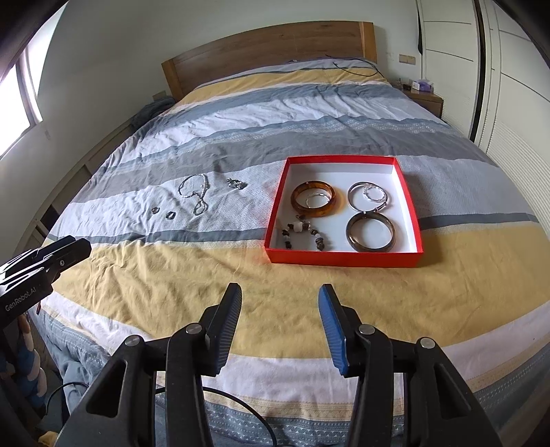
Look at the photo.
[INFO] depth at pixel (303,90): 90.5 cm
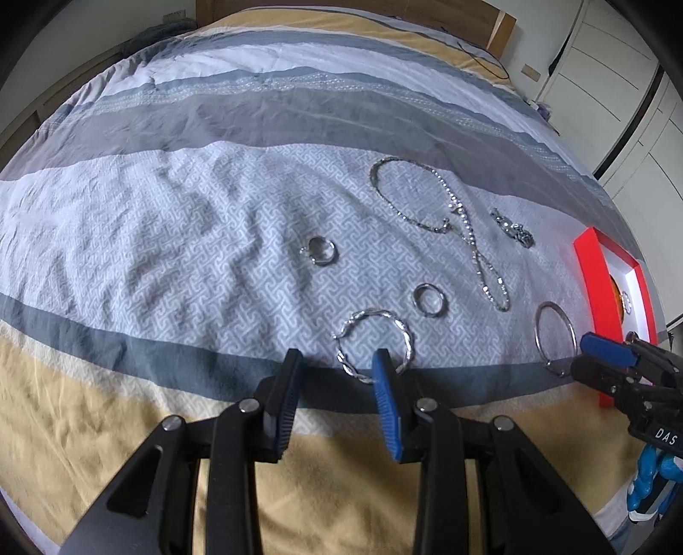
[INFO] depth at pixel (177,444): 5.5 cm
